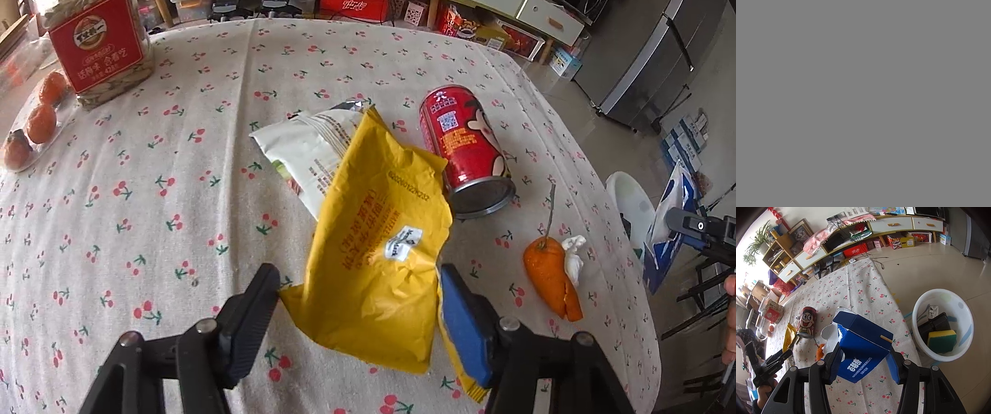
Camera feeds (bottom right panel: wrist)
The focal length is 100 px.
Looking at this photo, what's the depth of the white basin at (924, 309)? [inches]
10.6 in, roughly.
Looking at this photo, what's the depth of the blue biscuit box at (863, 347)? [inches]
3.8 in, roughly.
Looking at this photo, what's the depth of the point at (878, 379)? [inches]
6.5 in, roughly.
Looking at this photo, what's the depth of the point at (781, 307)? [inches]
15.5 in, roughly.
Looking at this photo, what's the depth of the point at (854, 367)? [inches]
4.4 in, roughly.
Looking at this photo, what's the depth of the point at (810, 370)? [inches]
2.5 in, roughly.
